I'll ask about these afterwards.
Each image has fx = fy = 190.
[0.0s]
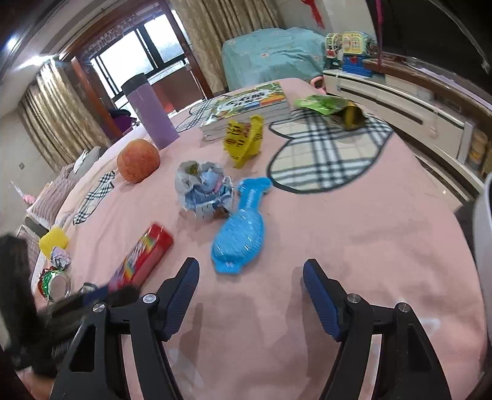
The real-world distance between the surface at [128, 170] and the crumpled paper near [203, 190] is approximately 24.3 cm.
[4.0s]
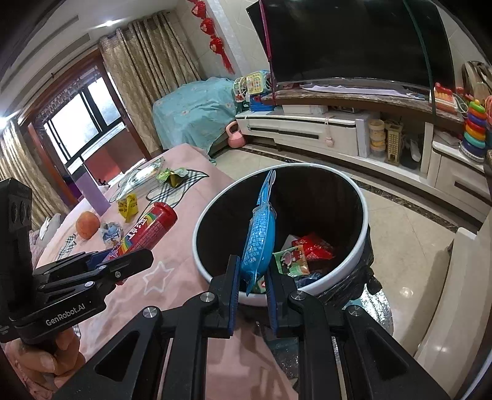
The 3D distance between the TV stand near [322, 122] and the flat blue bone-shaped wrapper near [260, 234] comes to 103.3 cm.
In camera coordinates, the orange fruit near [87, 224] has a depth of 42.8 cm.
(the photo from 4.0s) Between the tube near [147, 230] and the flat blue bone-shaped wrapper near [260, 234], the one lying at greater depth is the tube.
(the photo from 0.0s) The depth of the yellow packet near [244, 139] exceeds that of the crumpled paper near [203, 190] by 3.8 cm.
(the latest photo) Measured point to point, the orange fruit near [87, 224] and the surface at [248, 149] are 148.4 cm apart.
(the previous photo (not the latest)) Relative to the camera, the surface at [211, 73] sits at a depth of 177.8 cm.
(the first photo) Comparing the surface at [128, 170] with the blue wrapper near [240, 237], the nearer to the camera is the blue wrapper near [240, 237].
